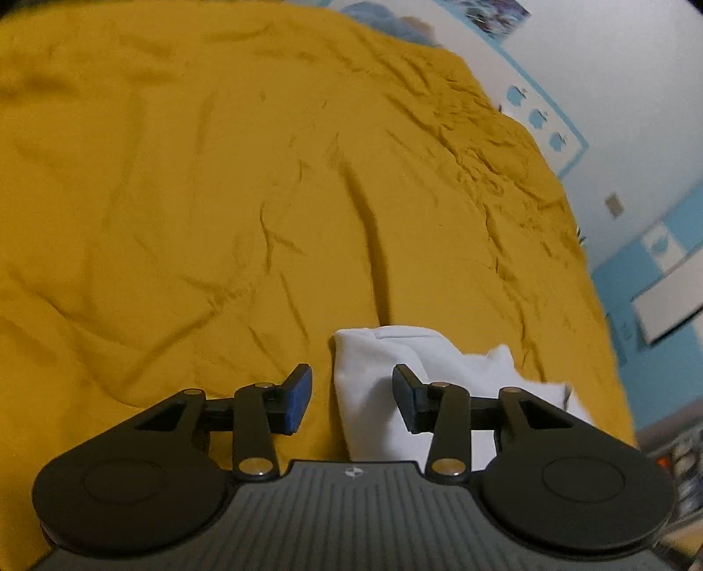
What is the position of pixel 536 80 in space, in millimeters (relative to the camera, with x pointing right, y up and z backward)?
(951, 1111, -1229)

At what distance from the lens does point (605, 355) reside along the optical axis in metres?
0.634

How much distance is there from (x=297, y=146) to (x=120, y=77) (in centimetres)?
19.8

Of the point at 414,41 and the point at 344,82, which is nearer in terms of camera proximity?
the point at 344,82

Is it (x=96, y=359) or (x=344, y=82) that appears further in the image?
(x=344, y=82)

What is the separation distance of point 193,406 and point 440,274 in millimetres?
277

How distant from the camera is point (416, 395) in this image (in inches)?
4.17

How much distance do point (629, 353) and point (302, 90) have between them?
1.961 meters

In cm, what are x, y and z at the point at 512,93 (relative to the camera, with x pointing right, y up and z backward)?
(81.2, 102.0, -128.6)

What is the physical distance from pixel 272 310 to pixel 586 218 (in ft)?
7.083

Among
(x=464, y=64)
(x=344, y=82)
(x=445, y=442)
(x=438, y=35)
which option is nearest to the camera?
(x=445, y=442)

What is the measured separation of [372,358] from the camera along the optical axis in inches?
7.10

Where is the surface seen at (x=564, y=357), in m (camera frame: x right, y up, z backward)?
(0.327, -0.099, -0.422)

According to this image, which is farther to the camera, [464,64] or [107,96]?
[464,64]

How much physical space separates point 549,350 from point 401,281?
0.287 metres

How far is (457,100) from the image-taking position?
0.997 m

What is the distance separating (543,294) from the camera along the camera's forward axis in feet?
1.661

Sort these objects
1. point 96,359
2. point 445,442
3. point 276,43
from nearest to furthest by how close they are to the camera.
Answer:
point 445,442
point 96,359
point 276,43

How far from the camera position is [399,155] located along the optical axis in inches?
18.26

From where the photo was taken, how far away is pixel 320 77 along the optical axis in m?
0.494

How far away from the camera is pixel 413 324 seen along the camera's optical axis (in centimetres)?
24.8

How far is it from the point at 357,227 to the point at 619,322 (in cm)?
202.2

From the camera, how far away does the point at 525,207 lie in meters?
0.843
